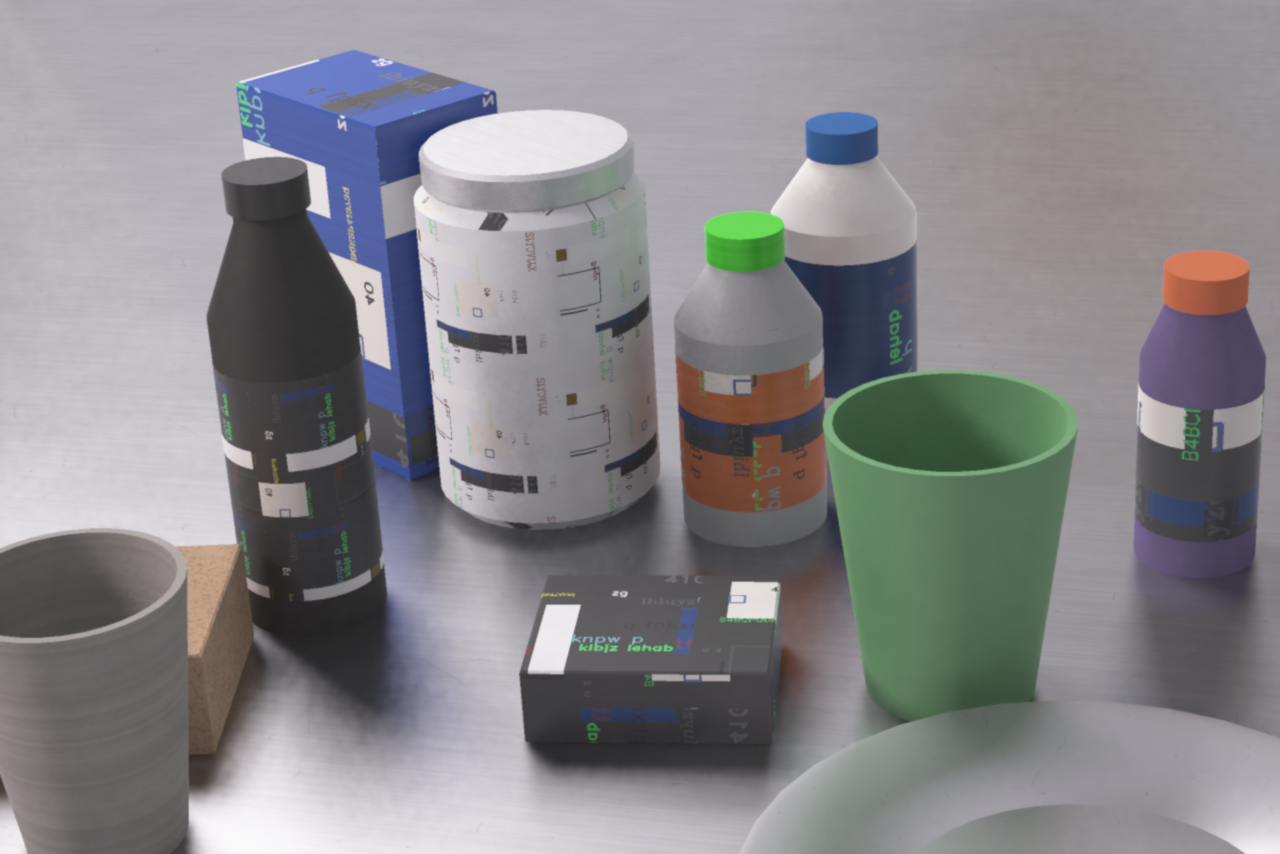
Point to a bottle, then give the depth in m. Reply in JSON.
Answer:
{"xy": [853, 252], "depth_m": 1.024}

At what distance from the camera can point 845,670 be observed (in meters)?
0.878

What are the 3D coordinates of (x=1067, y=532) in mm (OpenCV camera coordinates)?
(165, 41, 964)

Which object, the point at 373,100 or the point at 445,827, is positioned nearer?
the point at 445,827

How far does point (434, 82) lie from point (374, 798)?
1.085ft

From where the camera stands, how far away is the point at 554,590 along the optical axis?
0.884 meters

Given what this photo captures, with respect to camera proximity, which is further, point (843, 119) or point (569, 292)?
point (843, 119)

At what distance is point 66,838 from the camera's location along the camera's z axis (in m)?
0.778

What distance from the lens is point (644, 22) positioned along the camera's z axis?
1.652 metres

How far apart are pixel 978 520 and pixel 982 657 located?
5.5 cm

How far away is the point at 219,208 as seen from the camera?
1359 millimetres

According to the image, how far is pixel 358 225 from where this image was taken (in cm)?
100.2

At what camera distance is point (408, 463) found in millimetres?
1031

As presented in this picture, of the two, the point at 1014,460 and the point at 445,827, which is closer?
the point at 445,827

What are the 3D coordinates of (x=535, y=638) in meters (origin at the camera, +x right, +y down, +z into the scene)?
(-0.036, 0.072, 0.853)

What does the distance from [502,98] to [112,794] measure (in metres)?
0.811

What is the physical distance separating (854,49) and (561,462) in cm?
66.9

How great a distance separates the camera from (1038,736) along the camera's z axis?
2.656ft
